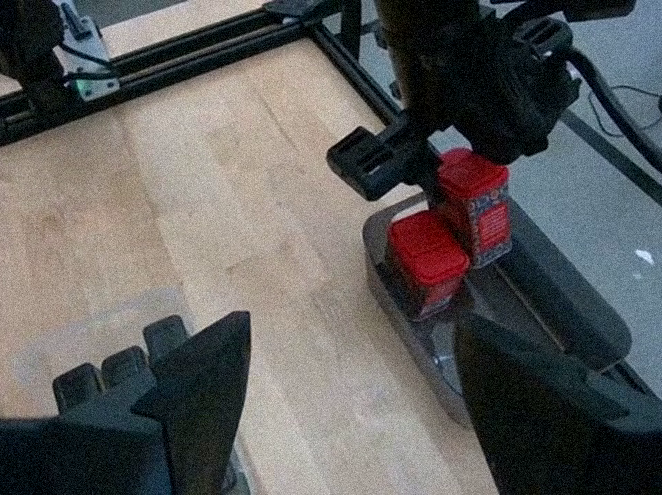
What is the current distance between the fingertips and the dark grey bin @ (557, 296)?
It's 35.6 cm.
